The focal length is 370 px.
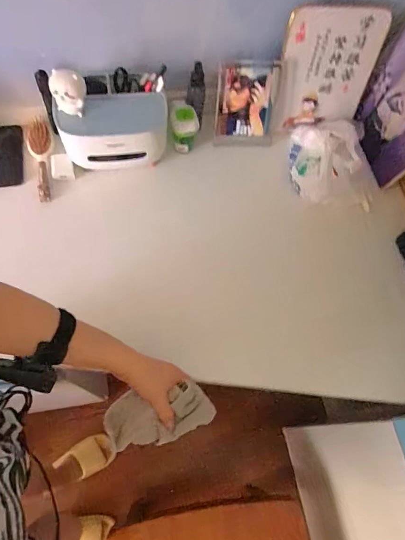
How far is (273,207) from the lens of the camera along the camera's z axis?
85.5cm

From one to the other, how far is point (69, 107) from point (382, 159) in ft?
2.009

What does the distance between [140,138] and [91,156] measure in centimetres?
10.7

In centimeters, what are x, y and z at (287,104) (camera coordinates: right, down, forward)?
(17.5, -34.3, 80.5)

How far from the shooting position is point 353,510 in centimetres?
110.5

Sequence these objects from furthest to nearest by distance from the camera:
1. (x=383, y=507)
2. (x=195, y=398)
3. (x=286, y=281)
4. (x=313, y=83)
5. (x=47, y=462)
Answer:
(x=47, y=462), (x=383, y=507), (x=286, y=281), (x=313, y=83), (x=195, y=398)

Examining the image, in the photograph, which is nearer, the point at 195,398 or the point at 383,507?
the point at 195,398

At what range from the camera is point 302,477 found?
46.88 inches

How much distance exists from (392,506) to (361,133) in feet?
3.240

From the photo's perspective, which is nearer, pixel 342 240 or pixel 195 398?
pixel 195 398

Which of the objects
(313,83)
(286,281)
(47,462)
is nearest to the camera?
(313,83)

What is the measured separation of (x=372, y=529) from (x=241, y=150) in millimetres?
1087

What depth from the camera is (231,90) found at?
2.487 ft

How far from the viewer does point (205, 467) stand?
1201 millimetres

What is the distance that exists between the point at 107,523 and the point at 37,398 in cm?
46.0

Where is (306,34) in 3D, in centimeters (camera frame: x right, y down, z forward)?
(18.8, -42.5, 70.9)

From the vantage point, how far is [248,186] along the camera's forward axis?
0.844 metres

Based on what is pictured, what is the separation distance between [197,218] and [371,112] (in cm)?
43.2

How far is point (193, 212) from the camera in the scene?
0.867 m

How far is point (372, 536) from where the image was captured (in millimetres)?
1028

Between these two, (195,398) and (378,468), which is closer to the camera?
(195,398)

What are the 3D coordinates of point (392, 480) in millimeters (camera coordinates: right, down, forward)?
(542, 600, 1052)

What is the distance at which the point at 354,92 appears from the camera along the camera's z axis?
805 millimetres
